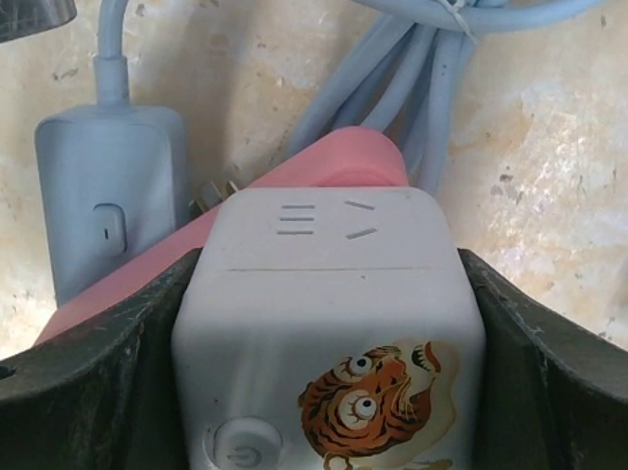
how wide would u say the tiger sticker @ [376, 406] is 27 mm
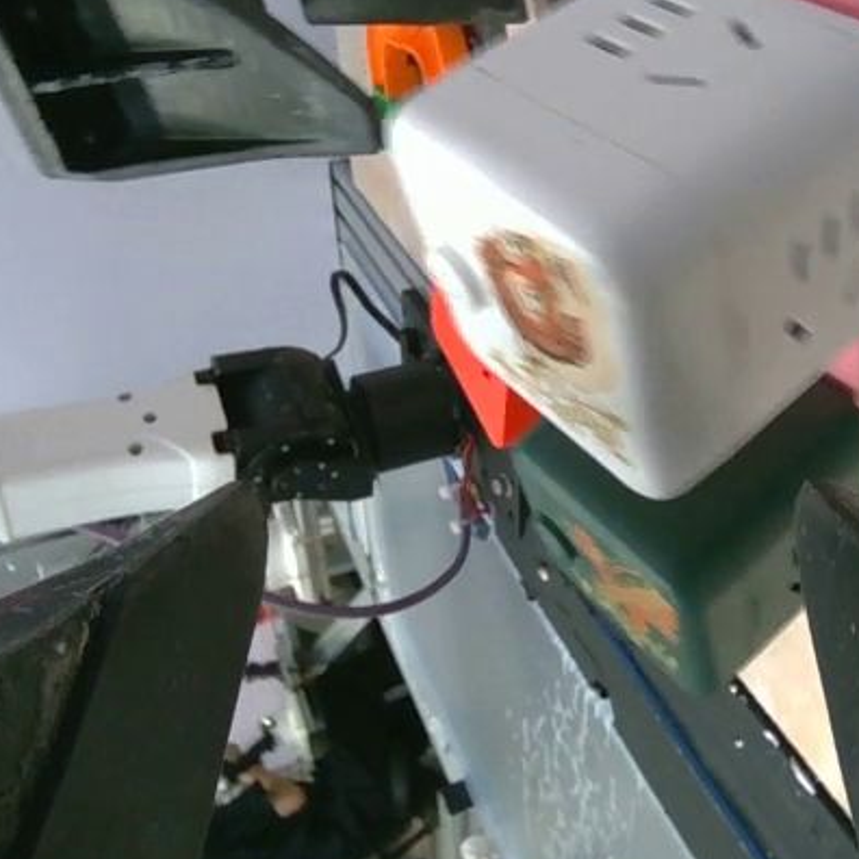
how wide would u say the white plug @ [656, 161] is 78 mm
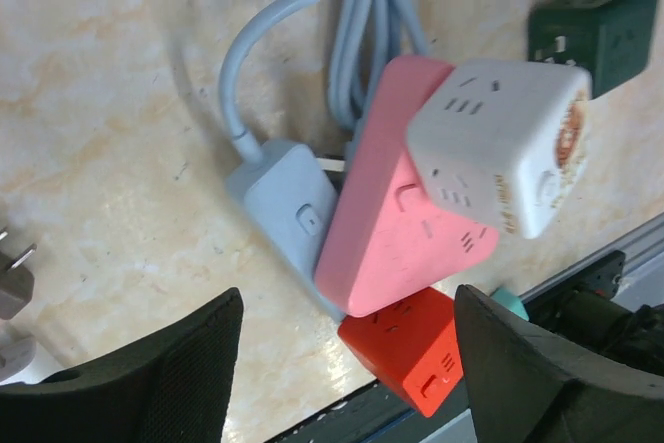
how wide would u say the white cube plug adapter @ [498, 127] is 77 mm
